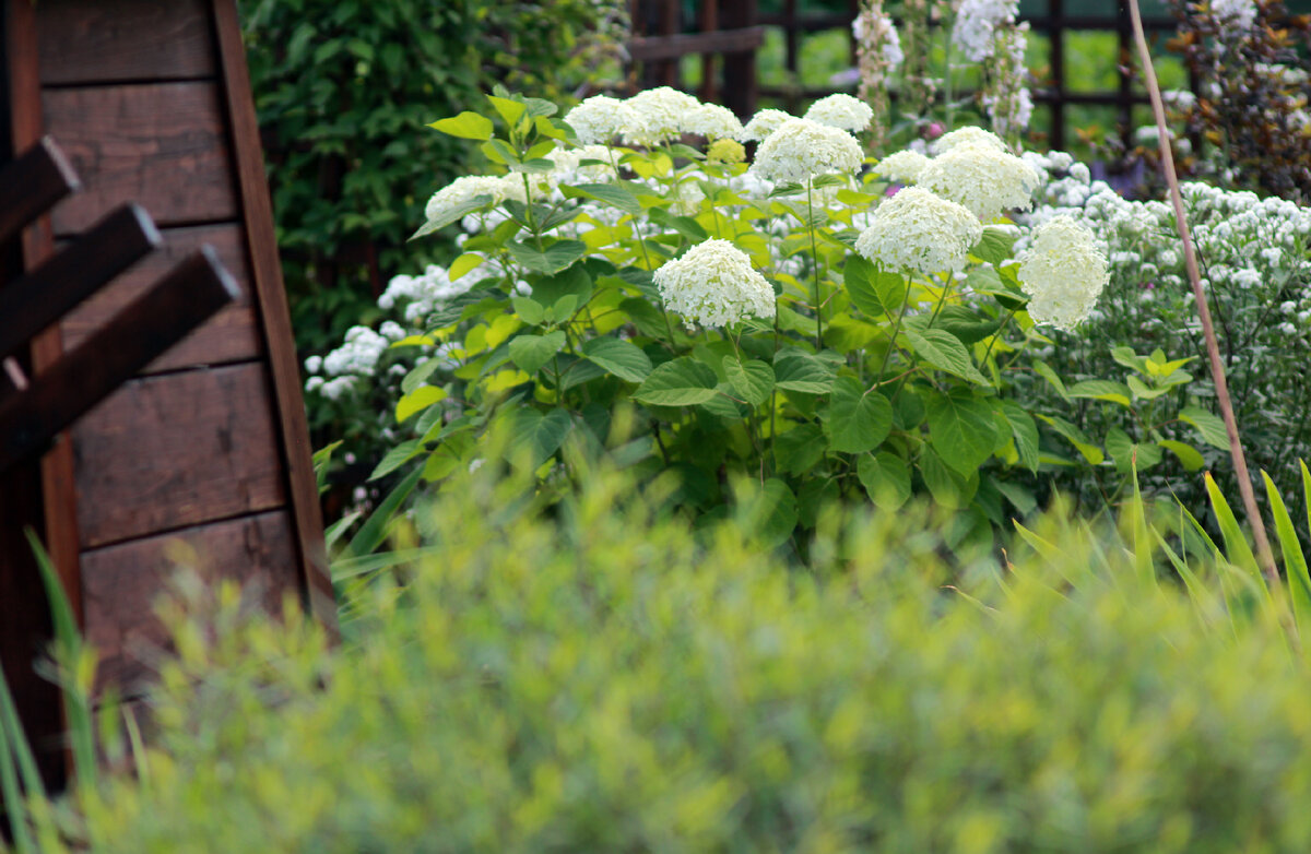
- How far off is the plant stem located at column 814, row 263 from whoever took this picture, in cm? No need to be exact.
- 283 cm
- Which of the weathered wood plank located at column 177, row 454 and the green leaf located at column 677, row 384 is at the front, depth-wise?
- the weathered wood plank
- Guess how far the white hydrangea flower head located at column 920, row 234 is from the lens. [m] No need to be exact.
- 2.46 m
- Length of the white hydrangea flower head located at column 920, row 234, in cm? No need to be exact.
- 17 cm
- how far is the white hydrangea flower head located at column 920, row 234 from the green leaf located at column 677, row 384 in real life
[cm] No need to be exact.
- 41 cm
